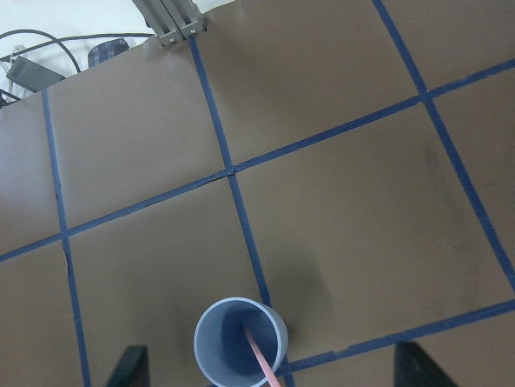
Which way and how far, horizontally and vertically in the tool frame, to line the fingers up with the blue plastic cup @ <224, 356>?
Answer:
left by 2.7 cm / down by 11.4 cm
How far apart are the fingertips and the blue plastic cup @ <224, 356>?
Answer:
approximately 26.2 cm
